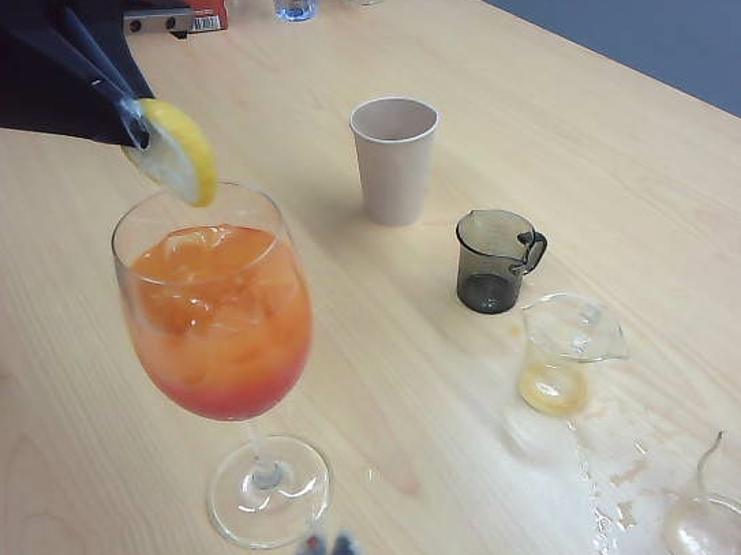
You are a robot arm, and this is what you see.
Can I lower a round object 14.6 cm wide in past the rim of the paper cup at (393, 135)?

nope

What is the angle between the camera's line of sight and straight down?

48°

